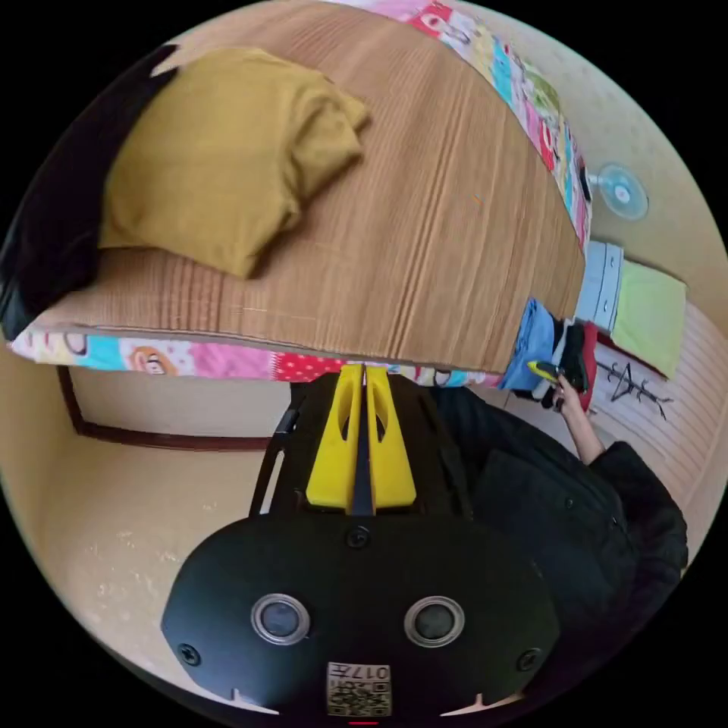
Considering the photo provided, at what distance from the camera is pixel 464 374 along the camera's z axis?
0.365 meters

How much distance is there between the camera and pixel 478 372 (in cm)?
38.4

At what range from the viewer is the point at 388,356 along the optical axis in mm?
278
